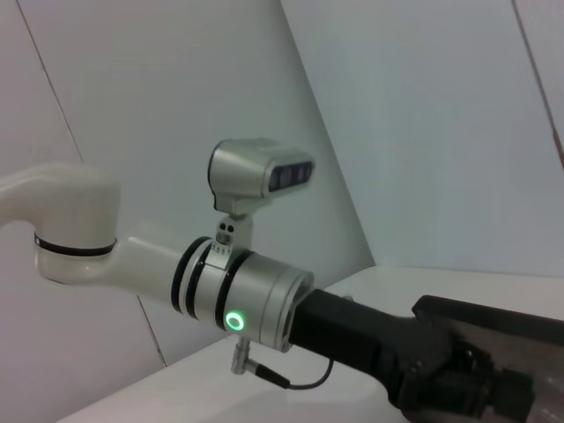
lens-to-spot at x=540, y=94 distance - 51.5 centimetres
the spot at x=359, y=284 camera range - 81.6 centimetres
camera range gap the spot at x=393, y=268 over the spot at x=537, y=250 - 25.0 centimetres
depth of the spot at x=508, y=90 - 54.5 centimetres
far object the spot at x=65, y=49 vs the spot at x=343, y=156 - The spot at x=343, y=156
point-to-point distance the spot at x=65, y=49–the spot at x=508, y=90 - 56.4 centimetres
